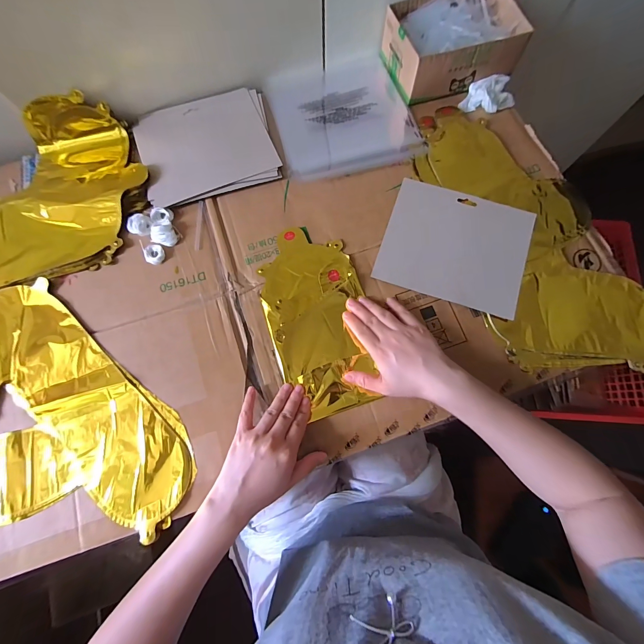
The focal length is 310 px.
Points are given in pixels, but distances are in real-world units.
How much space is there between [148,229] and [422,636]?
1.757 feet

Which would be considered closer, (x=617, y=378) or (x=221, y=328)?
(x=221, y=328)

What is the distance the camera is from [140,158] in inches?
19.12

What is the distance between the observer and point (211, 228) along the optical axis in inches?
17.99

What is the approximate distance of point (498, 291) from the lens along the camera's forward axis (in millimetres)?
422

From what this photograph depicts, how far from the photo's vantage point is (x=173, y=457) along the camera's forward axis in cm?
37.6

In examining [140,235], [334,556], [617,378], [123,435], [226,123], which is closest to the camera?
[334,556]

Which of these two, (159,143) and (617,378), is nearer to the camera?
(159,143)

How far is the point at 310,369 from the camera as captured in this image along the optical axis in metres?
0.404

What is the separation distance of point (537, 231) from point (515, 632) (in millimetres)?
453

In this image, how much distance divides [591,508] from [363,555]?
230 millimetres

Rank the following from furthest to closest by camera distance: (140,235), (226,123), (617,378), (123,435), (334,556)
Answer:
1. (617,378)
2. (226,123)
3. (140,235)
4. (123,435)
5. (334,556)

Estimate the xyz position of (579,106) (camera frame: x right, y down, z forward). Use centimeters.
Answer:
(92.2, -77.0, 111.8)

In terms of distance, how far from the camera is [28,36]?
0.400 meters

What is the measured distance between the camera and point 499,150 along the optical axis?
1.559ft

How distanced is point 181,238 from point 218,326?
0.146 metres

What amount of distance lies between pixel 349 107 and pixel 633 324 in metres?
0.517

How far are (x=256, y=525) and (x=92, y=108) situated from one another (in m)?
0.685

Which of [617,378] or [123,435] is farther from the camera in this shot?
[617,378]

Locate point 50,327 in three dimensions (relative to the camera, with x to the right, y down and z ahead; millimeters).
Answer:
(-358, 7, 412)

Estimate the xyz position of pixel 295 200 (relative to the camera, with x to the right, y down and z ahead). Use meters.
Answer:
(-0.039, -0.181, 0.466)

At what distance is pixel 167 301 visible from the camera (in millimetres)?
426

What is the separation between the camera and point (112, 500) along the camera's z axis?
0.364 m
